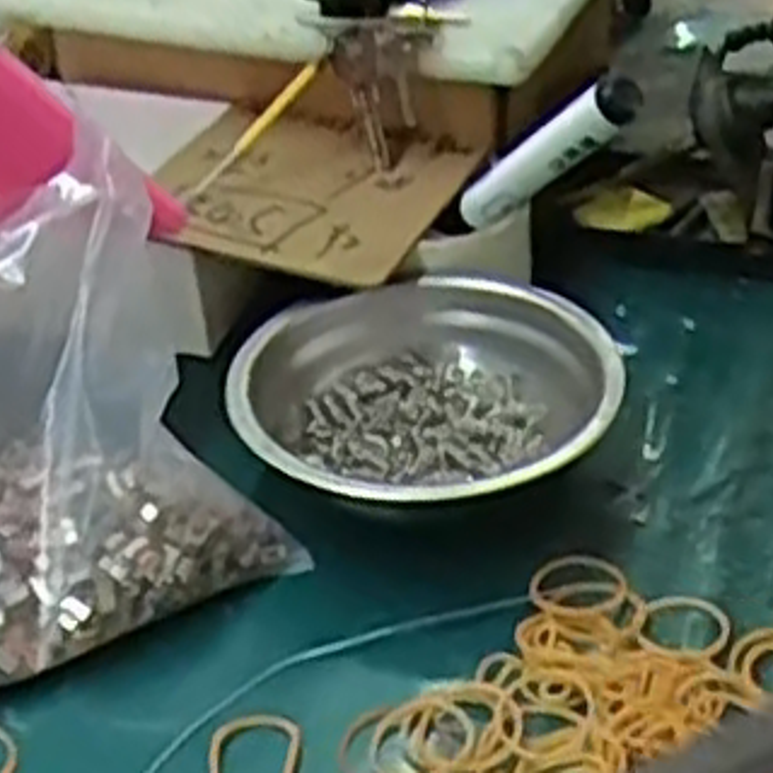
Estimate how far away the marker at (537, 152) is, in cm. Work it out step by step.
Edge pixels: (461, 222), (638, 86)
Actual size across the view ≈ 8.4 cm
Size in the image = √((638 - 461)² + (222 - 86)²) = 223 px
Focal length ≈ 1430 px
Distance = focal length · actual size / size in the image = 1430 · 8.4 / 223 = 53.9 cm
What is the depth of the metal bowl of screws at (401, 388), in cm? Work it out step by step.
Edge pixels: (236, 433), (617, 344)
Actual size across the view ≈ 13.3 cm
Size in the image = √((617 - 236)² + (433 - 344)²) = 391 px
Distance = focal length · actual size / size in the image = 1430 · 13.3 / 391 = 48.6 cm
